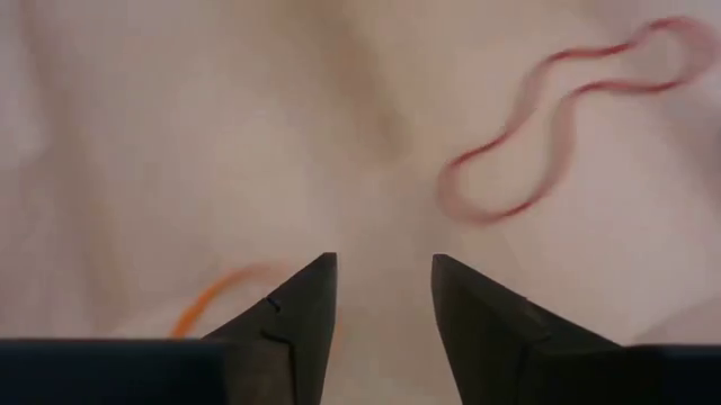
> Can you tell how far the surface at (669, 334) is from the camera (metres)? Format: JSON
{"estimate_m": 0.141}
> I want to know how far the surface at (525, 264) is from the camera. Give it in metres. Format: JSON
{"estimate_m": 0.146}
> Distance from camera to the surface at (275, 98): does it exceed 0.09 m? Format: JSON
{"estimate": true}
